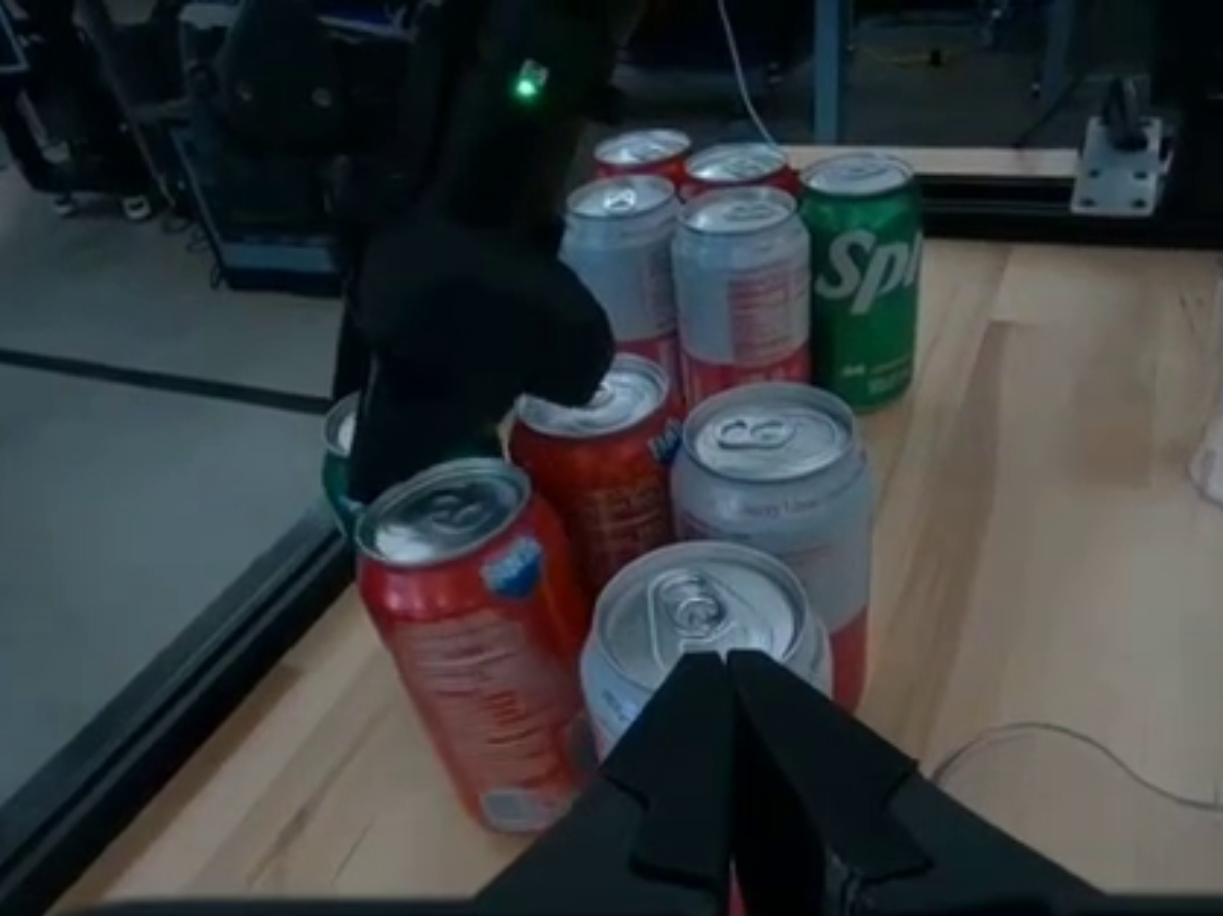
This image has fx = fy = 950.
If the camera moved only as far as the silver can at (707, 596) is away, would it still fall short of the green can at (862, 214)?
yes
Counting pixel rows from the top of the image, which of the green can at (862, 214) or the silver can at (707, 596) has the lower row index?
the green can
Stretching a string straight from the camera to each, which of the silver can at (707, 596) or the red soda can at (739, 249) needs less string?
the silver can
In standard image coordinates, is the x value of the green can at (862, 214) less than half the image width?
no
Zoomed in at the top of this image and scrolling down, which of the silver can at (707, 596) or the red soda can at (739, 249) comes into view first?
the red soda can
